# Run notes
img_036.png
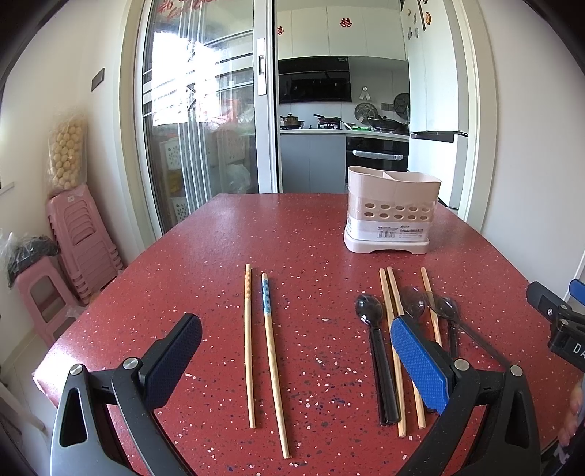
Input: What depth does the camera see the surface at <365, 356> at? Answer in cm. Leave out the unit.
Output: 19.2
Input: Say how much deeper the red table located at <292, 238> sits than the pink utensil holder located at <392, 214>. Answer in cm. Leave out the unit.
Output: 9.3
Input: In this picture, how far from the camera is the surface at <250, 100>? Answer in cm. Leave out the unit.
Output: 61.8
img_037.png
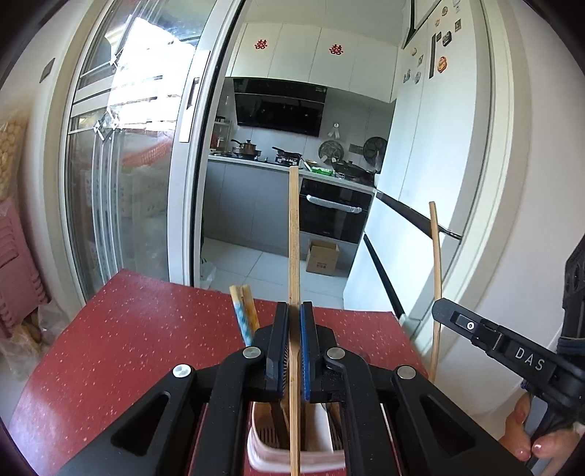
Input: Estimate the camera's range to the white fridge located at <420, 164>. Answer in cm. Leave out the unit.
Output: 69.3
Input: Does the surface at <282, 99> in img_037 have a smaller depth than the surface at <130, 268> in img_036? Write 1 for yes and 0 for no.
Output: 0
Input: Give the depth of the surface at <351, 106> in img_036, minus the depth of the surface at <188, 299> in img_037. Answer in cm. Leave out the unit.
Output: 159.0
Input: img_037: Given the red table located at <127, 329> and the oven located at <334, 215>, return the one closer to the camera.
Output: red table
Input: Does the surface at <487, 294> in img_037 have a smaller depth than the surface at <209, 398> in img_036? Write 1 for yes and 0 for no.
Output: 0
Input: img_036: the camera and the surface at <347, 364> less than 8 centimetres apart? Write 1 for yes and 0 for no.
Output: 0
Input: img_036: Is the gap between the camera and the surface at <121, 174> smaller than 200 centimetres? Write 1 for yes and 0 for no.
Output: 1
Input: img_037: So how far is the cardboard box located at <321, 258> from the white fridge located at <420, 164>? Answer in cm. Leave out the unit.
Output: 120.6
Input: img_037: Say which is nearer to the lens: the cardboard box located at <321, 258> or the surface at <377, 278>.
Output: surface at <377, 278>
